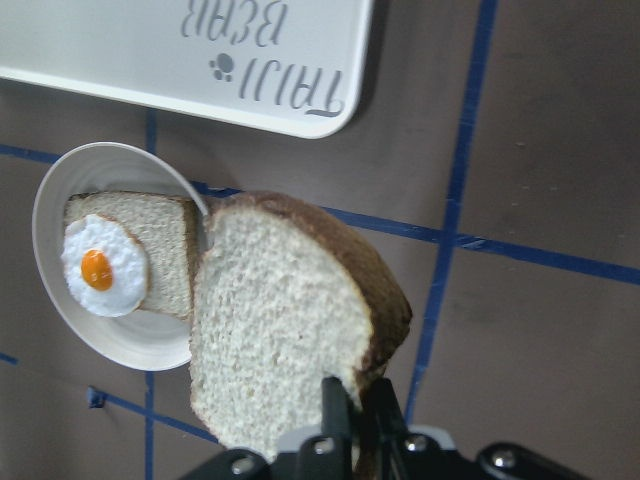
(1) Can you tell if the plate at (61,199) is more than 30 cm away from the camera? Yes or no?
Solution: yes
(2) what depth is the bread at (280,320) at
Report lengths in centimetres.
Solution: It's about 16.5 cm away.
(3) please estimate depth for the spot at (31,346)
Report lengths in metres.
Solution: Looks like 0.494 m.
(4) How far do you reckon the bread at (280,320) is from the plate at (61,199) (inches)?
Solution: About 13.1 in, straight-line.
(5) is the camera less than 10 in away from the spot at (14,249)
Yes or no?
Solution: no
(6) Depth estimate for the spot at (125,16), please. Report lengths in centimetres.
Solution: Roughly 35.7 cm.
